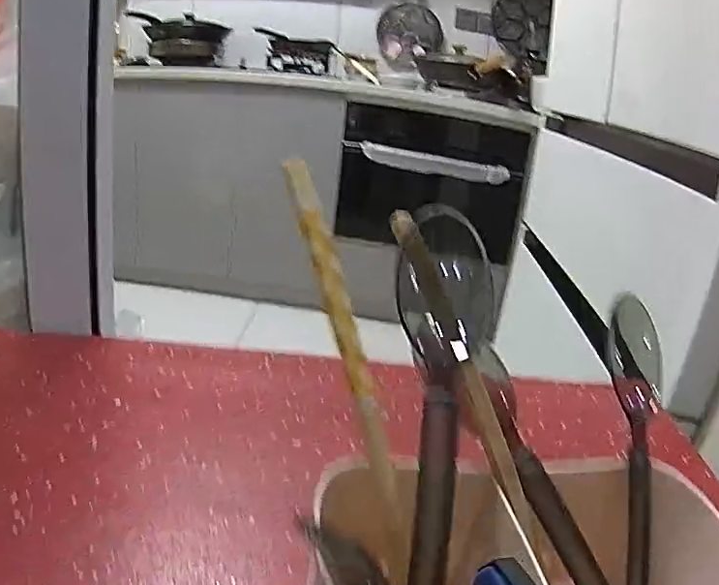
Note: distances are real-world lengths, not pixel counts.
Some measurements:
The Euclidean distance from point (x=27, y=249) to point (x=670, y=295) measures 0.71 meters.
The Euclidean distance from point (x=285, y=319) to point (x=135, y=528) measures 1.68 meters.
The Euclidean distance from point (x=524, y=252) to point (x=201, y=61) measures 1.31 meters.
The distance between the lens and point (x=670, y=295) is 0.66 meters.
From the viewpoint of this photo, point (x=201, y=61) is 1.98 meters away.
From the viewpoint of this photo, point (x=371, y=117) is 1.84 meters away.
